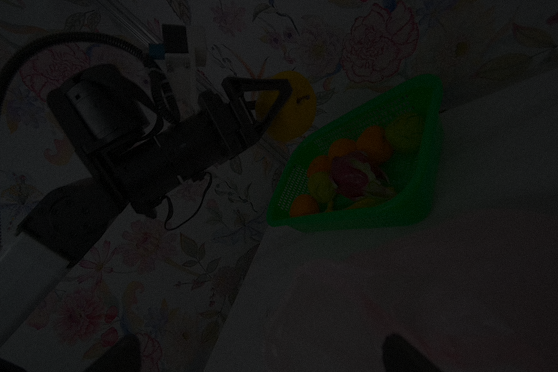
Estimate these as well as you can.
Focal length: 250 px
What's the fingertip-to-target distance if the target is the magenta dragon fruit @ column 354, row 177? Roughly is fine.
16 inches.
